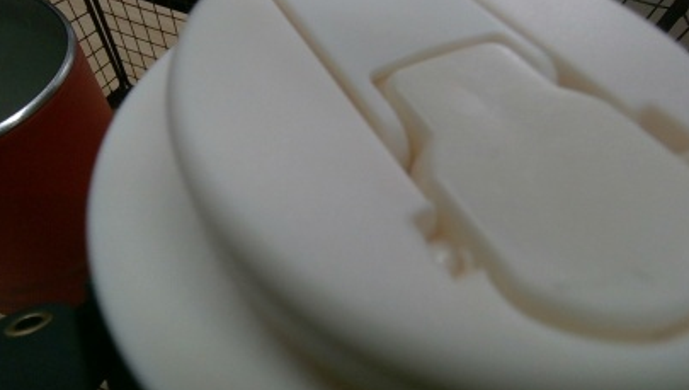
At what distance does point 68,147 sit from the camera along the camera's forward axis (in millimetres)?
108

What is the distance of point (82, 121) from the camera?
4.41 inches

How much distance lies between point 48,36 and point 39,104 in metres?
0.03

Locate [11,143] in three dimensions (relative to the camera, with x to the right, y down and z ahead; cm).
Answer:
(-8.3, -1.3, 9.2)

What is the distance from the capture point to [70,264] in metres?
0.12

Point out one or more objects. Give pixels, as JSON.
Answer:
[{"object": "white lid", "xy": [463, 201]}]

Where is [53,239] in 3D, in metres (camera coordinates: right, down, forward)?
(-0.091, 0.014, 0.116)

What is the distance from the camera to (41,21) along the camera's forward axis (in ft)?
0.37

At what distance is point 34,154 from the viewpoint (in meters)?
0.10

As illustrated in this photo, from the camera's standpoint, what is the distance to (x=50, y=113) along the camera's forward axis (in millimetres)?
98

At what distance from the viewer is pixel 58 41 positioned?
0.11 metres

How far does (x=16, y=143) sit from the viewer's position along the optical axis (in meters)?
0.09

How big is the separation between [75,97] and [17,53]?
21mm

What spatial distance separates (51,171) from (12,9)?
0.06 metres
